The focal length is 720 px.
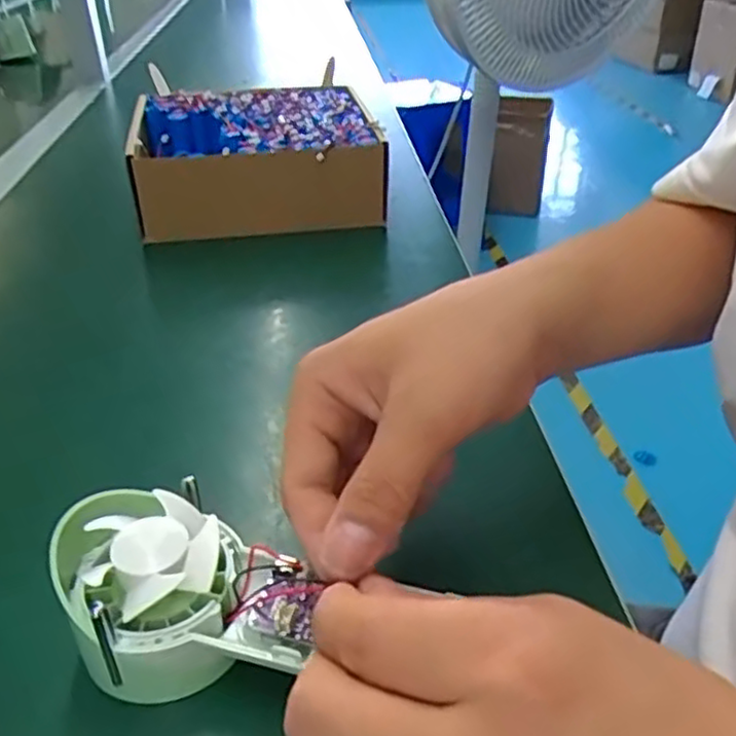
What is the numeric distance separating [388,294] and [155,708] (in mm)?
445

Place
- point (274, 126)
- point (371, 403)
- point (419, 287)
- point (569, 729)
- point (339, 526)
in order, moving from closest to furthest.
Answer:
point (569, 729) < point (339, 526) < point (371, 403) < point (274, 126) < point (419, 287)

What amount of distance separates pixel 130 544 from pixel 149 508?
0.089 ft

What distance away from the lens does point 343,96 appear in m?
0.702

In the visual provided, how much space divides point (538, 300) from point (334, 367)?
77 millimetres

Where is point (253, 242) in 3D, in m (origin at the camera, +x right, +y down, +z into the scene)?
(-0.094, -0.104, 0.591)

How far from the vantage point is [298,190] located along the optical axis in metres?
0.571

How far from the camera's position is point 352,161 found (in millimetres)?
573

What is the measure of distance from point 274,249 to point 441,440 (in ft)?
1.300

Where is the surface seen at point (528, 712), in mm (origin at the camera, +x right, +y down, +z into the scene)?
(31, 67, 140)

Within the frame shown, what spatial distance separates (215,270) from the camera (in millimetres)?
581

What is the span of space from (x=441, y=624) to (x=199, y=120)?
0.592 meters

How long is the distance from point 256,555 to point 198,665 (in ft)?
0.136

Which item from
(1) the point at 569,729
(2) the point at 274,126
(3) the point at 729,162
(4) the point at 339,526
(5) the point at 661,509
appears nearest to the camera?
(1) the point at 569,729

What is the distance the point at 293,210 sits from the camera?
1.914 ft

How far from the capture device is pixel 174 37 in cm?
183.4

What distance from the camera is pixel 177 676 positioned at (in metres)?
0.244

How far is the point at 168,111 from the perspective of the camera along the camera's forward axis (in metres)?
0.670

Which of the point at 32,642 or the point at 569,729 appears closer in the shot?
the point at 569,729

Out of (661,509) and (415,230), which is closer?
(415,230)

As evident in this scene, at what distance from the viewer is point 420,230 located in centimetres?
63.4

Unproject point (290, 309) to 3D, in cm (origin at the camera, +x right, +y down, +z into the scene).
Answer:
(-6.7, -5.0, 61.6)

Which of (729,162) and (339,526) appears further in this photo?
(729,162)
